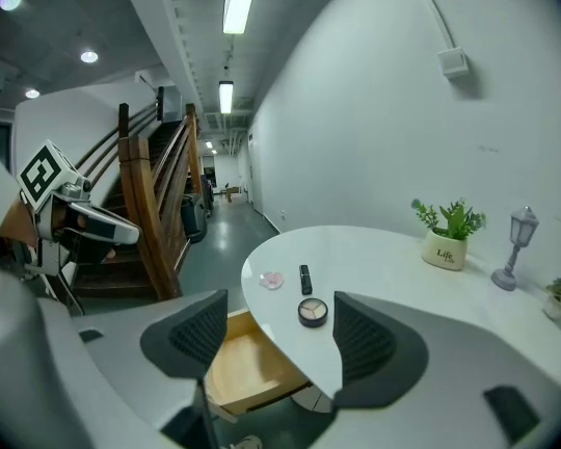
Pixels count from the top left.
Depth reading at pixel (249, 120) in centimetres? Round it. about 339 cm
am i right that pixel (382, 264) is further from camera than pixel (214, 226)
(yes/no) no
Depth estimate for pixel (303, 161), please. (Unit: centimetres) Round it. about 129 cm
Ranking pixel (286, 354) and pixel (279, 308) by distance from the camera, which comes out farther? pixel (279, 308)
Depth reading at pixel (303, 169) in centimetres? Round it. about 131 cm
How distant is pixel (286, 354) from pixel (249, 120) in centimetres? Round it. about 431 cm
